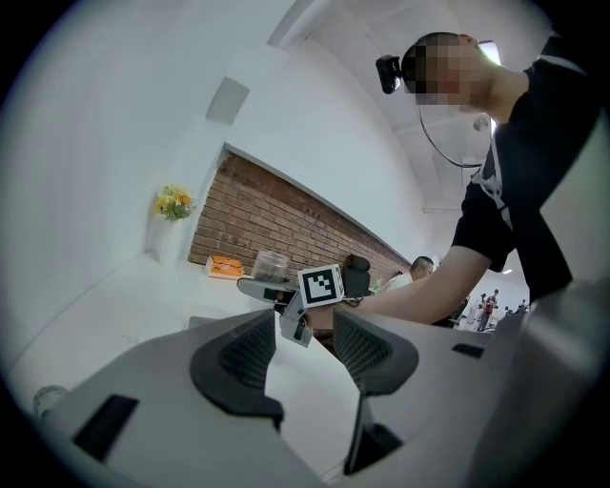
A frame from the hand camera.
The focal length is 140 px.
(1) Is the point at (365, 364) more remote from the camera than the point at (395, 242)? True or false?
Solution: False.
(2) I'm trying to tell which is farther from the camera, the point at (217, 216) or the point at (400, 259).
Solution: The point at (400, 259).
(3) So how far is the point at (400, 259) from the point at (395, 242)? No need to be exact.
Solution: 0.9 m.
(4) the depth at the point at (408, 224)? No need to be exact.
Solution: 2.3 m.
(5) At what distance from the camera does the point at (386, 163) appear? No need to be exact.
Solution: 1.6 m.
